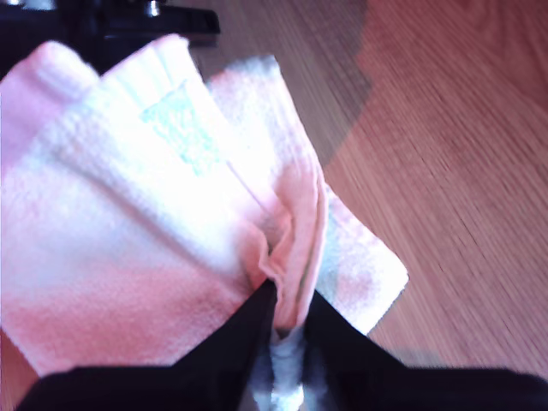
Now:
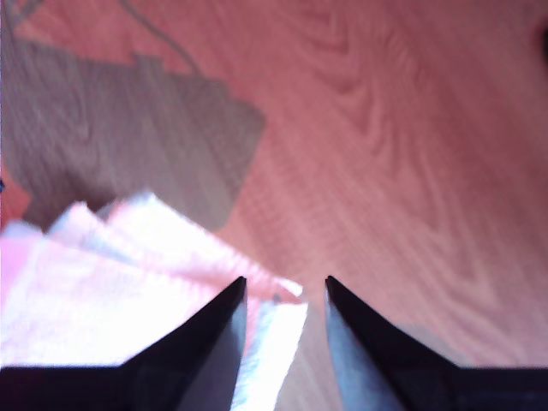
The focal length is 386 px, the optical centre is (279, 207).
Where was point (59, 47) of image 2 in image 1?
out of view
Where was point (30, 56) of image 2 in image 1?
out of view
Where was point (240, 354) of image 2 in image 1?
on the gripper
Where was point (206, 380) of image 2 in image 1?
on the gripper
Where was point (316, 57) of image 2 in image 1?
out of view
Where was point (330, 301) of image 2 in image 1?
on the gripper
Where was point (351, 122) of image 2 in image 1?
out of view
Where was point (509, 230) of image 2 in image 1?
out of view
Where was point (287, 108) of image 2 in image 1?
out of view
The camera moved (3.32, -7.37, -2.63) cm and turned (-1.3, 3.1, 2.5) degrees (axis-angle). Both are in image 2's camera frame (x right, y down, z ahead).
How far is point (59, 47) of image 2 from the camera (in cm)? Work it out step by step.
Match in image 1: out of view, so can't triangulate
Depth by eye: about 24.1 cm
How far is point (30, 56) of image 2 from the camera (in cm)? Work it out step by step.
Match in image 1: out of view, so can't triangulate
Depth by eye: about 23.8 cm
